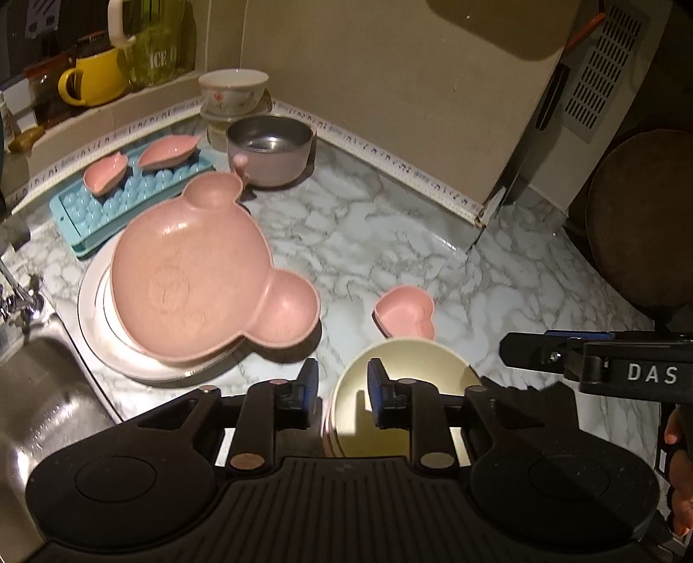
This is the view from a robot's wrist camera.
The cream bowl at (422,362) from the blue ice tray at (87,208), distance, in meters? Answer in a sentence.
The Euclidean distance from the cream bowl at (422,362) to the blue ice tray at (87,208) measures 0.445 meters.
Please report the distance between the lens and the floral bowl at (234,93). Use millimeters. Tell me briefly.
The floral bowl at (234,93) sits 392 millimeters from the camera.
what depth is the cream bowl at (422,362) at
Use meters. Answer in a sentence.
The cream bowl at (422,362) is at a depth of 0.215 meters.
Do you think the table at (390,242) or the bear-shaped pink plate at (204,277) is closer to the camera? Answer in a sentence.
For the table at (390,242) versus the bear-shaped pink plate at (204,277), closer to the camera is the bear-shaped pink plate.
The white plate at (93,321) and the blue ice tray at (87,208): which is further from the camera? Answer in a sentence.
Seen from the camera, of the white plate at (93,321) and the blue ice tray at (87,208) the further one is the blue ice tray.
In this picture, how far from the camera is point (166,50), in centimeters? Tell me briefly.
The camera is separated from point (166,50) by 34.2 centimeters.
